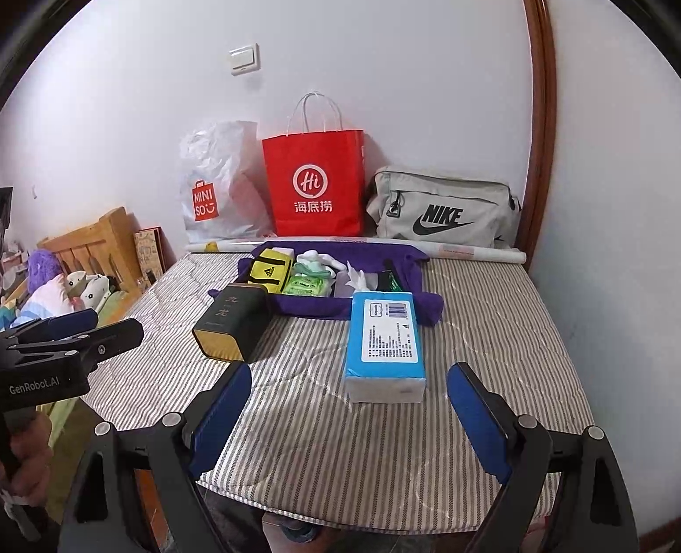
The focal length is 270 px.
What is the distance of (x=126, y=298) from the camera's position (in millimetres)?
885

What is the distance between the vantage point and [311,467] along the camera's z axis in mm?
239

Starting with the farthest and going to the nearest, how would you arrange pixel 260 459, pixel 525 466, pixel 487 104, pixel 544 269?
pixel 544 269 → pixel 487 104 → pixel 260 459 → pixel 525 466

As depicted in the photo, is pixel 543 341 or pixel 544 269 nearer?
pixel 543 341

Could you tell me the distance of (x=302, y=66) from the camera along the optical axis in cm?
54.9

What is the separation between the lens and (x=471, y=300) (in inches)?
18.14

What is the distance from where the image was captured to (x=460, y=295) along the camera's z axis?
0.476 meters

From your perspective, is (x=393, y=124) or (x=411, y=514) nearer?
(x=411, y=514)

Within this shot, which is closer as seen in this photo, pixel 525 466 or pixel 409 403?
pixel 525 466

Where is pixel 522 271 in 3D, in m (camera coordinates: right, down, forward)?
(0.428, -0.017, 0.536)

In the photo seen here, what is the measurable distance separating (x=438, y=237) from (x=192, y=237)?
25.99 inches

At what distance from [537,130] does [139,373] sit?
1.043 meters

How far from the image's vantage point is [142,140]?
692 millimetres

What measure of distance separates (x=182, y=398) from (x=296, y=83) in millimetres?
741

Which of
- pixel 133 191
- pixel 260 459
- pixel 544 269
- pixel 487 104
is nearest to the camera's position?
pixel 260 459

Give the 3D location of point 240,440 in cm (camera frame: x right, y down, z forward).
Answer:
(-12.2, 19.3, 26.5)

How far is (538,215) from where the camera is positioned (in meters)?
0.615

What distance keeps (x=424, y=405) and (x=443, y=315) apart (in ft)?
0.599

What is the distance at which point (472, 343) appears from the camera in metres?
0.373

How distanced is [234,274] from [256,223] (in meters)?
0.164

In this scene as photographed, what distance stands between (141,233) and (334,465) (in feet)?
3.563

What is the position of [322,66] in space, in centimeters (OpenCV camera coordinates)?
(-5.1, -54.6, 54.6)

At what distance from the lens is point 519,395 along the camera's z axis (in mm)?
282
